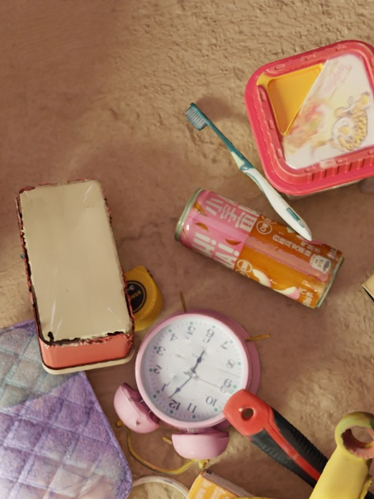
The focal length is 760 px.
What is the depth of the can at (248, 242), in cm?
69.4
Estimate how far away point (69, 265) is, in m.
0.640
